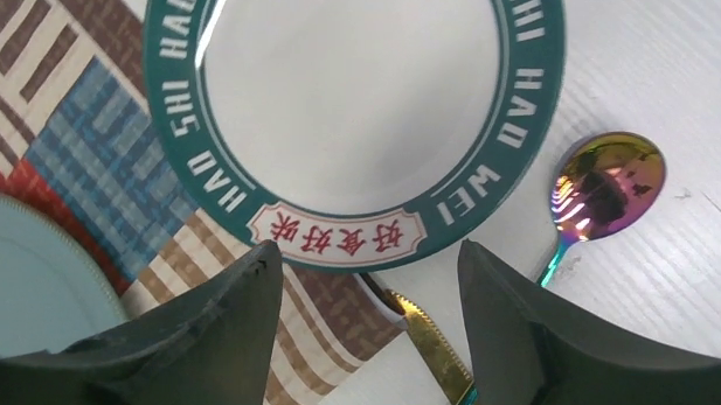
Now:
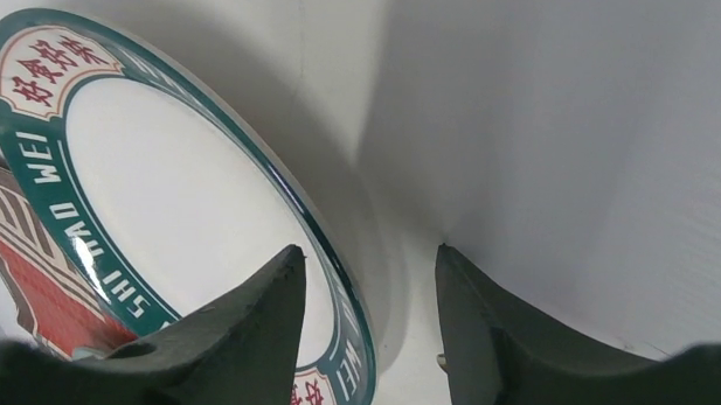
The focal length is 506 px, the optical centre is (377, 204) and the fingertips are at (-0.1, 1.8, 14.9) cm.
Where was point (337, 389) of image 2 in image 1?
[431, 220]
